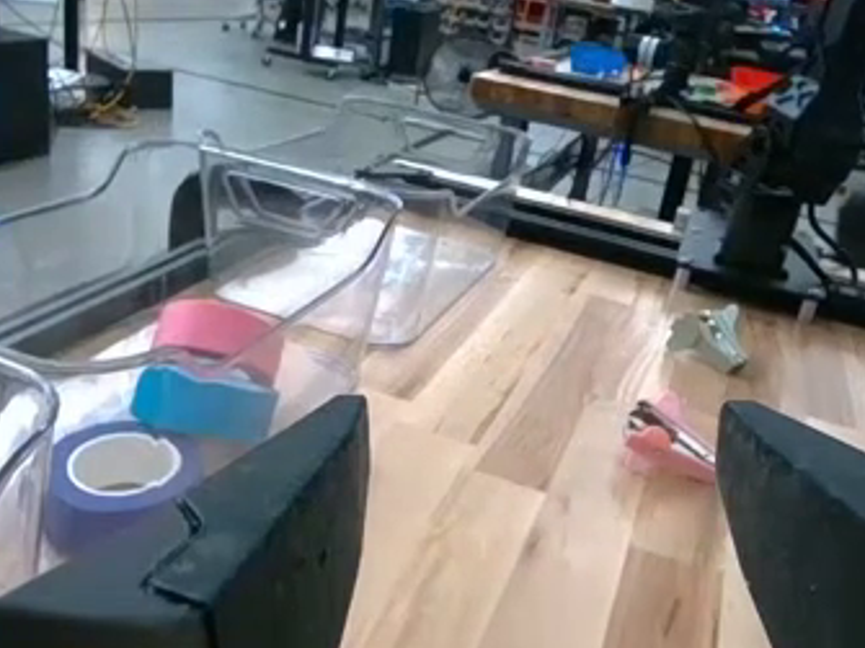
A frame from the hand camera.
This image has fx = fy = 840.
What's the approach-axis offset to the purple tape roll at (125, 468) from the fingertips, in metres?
That'd be 0.195 metres.
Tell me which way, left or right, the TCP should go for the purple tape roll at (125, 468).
The answer is left.
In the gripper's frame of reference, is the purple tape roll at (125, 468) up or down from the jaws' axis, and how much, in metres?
The up/down offset of the purple tape roll at (125, 468) from the tool axis, in the tool frame, is 0.120 metres down.
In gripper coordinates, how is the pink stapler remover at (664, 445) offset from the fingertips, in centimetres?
Using the gripper's own axes, the move from the fingertips to the pink stapler remover at (664, 445) is 9.4 centimetres to the right, 17.4 centimetres down and 31.1 centimetres forward.
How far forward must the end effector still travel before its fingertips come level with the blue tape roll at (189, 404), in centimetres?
23.0 centimetres in the pointing direction.
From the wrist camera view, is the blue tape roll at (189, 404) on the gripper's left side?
yep
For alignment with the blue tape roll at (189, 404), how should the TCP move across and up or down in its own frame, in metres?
Aligning the claw with the blue tape roll at (189, 404) in the gripper frame takes 0.134 metres to the left and 0.108 metres down.
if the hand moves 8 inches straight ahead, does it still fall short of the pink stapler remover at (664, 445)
yep
